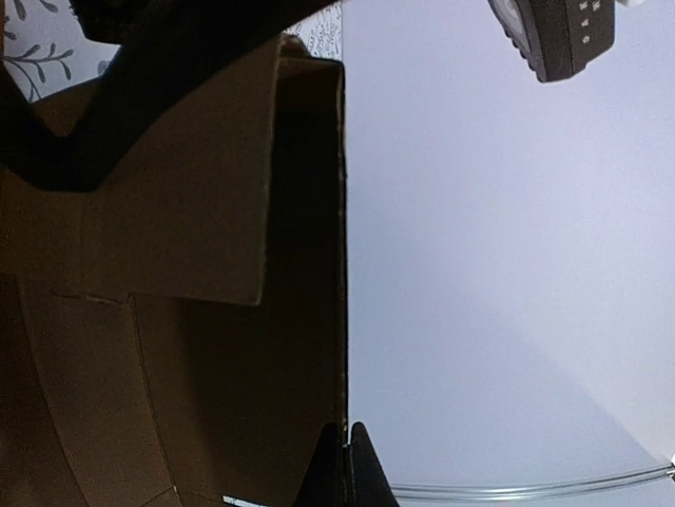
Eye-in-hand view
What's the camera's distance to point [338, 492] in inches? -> 2.6
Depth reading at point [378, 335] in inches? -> 27.0
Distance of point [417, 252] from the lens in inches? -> 25.4
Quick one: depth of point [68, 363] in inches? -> 4.1
